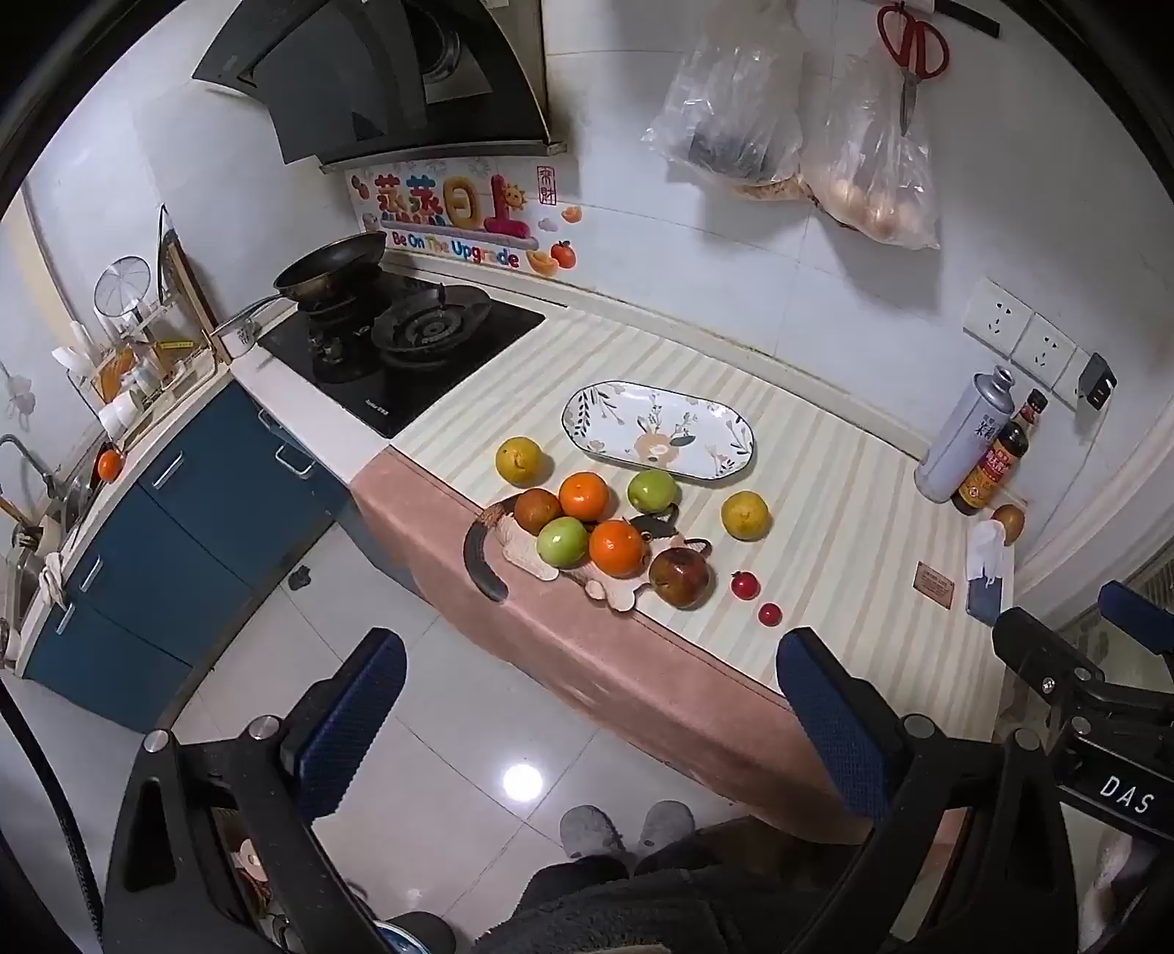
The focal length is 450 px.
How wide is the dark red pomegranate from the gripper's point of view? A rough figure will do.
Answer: 64 millimetres.
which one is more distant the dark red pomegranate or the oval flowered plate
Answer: The oval flowered plate.
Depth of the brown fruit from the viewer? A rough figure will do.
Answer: 528 millimetres.
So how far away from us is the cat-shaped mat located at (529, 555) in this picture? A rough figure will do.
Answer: 545 millimetres.
